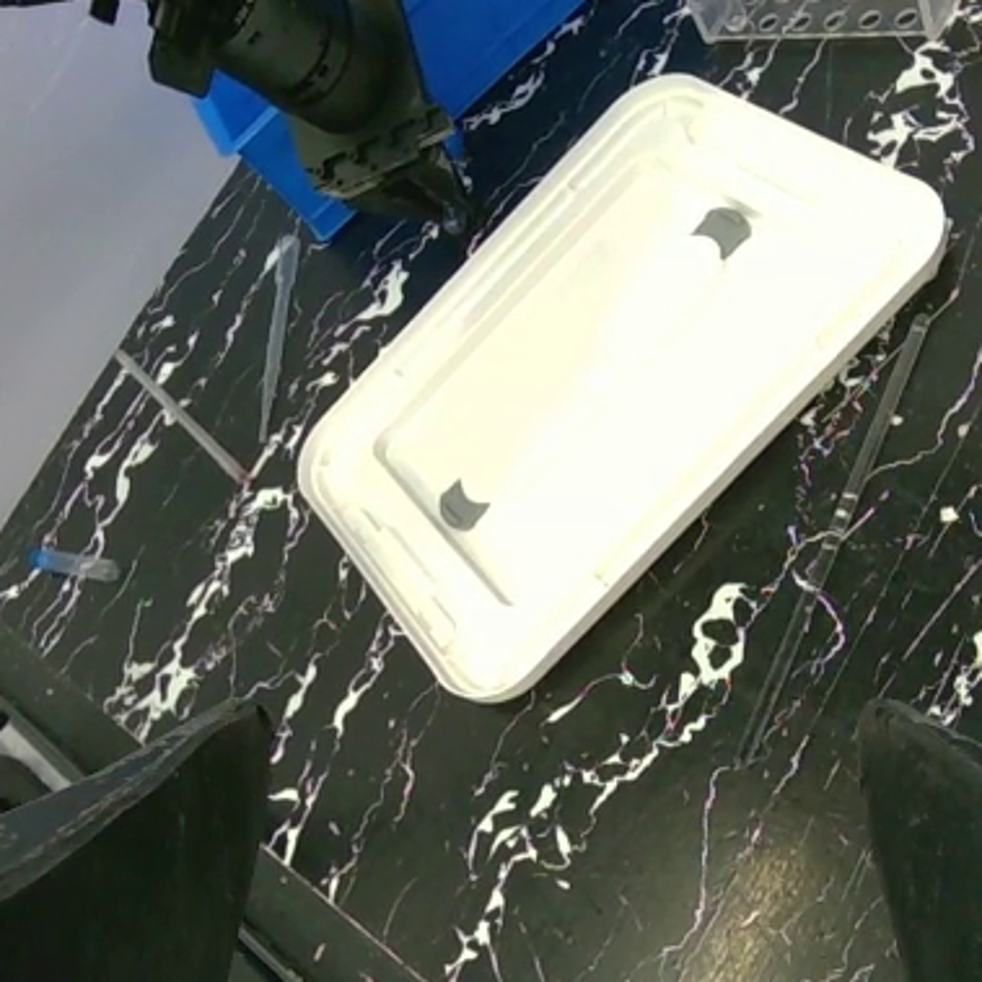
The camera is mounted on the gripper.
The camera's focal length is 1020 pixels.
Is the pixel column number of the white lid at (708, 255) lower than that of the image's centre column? no
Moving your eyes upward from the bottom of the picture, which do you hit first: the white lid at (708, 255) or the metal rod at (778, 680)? the metal rod
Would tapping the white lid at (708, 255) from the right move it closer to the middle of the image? yes
